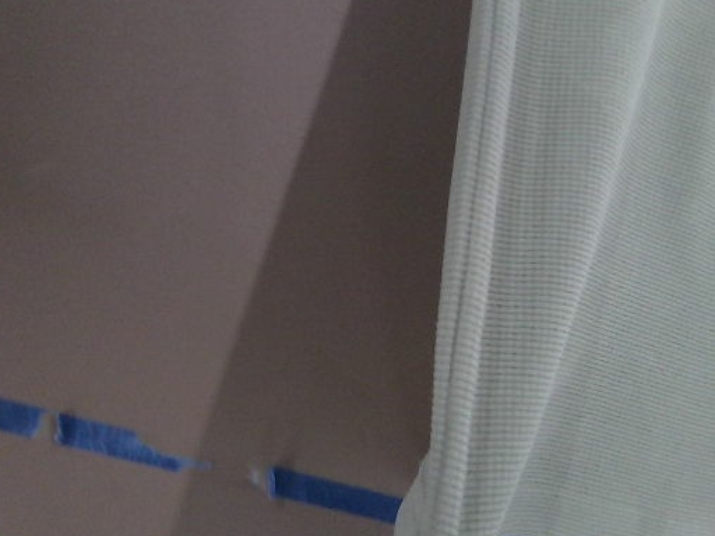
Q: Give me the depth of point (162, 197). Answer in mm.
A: approx. 212 mm
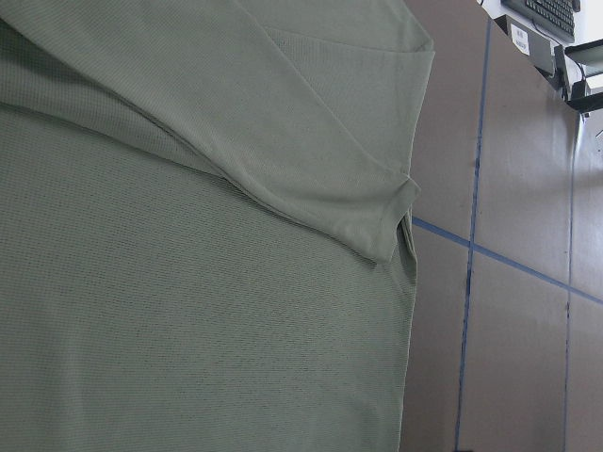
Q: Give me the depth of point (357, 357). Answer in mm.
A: approx. 478 mm
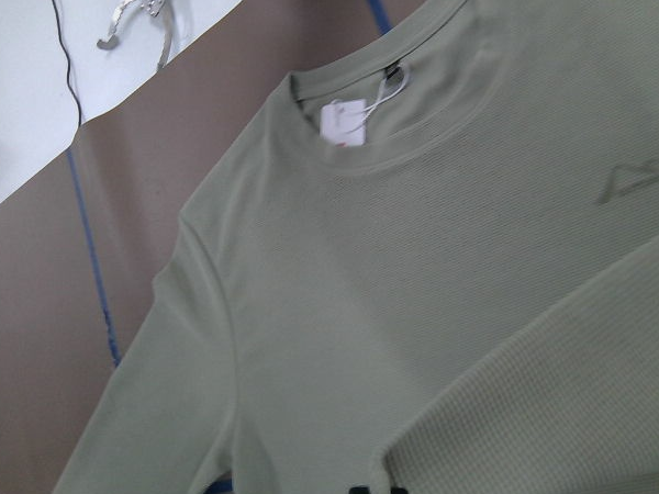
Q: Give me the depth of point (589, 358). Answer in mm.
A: approx. 194 mm
